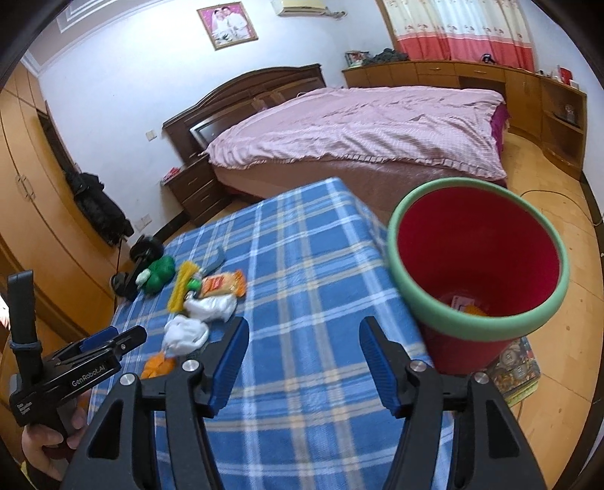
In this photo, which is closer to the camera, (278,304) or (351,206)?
(278,304)

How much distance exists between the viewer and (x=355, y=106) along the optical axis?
1312 millimetres

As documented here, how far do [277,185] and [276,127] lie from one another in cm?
65.6

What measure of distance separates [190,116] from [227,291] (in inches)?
86.37

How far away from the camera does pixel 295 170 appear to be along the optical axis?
3.331 ft

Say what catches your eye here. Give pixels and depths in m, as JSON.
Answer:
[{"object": "red bin", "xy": [479, 264], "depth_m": 0.332}]

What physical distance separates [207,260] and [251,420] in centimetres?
30.0

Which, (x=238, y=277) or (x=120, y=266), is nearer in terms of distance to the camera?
(x=238, y=277)

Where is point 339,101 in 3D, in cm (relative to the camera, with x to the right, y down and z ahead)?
(30.9, -135.8, 159.8)

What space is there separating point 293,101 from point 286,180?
5.042ft

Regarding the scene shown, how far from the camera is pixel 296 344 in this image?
22.7cm

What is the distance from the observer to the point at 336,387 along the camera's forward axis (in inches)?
7.15

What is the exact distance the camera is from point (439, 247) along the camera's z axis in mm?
345

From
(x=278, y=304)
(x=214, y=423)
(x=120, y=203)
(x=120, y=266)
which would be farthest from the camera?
(x=120, y=203)

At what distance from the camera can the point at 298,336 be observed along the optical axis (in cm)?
23.3

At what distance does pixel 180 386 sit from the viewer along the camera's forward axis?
6.2 cm

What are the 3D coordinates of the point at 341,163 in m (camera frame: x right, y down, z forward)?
(0.143, -0.366, 0.791)

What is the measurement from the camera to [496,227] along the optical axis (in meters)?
0.266
